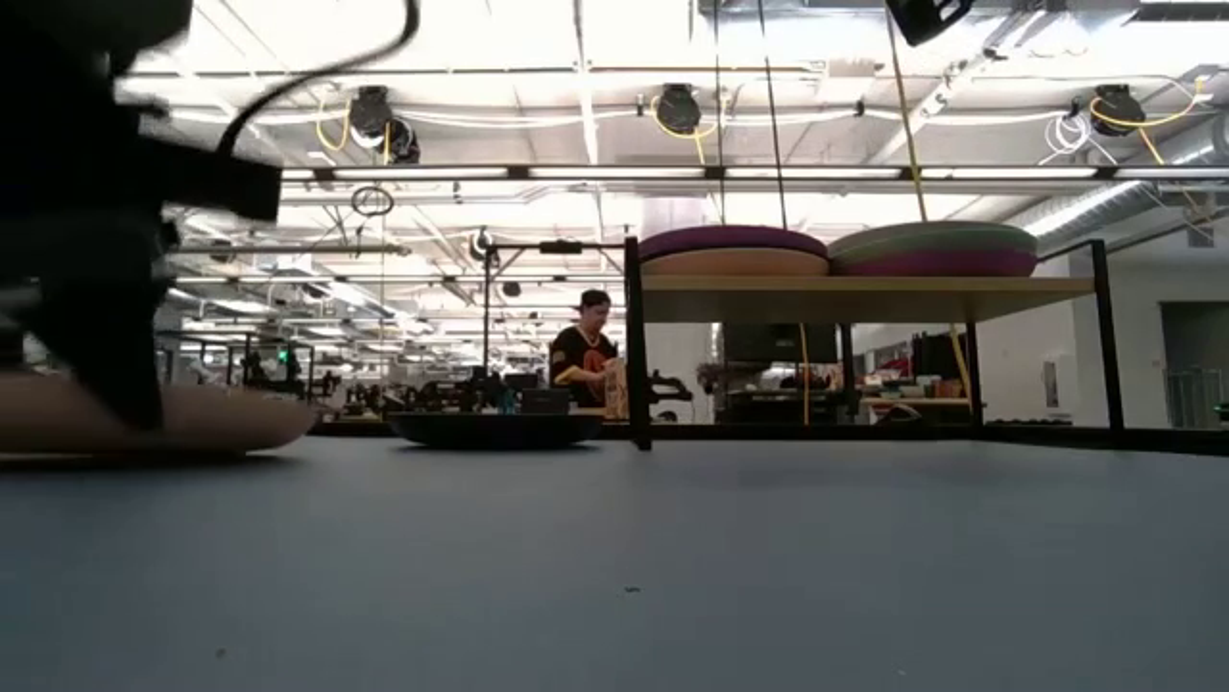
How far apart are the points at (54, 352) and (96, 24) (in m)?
0.133
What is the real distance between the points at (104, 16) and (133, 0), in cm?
1.4
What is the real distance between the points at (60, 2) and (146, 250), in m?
0.079
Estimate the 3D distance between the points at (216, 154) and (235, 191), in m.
0.016
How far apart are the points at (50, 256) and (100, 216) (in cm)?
1.9
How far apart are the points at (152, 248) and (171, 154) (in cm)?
7.6
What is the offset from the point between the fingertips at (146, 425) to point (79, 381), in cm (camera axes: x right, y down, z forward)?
-0.9, -2.2, -2.7
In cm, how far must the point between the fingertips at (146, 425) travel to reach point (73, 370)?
4.1
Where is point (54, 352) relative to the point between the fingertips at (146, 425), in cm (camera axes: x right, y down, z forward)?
-1.1, -3.5, -3.6
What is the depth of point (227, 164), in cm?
27.8
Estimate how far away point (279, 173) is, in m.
0.294
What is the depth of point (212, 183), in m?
0.276
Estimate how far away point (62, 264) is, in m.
0.201
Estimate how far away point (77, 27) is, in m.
0.215
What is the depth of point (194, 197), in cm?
27.3
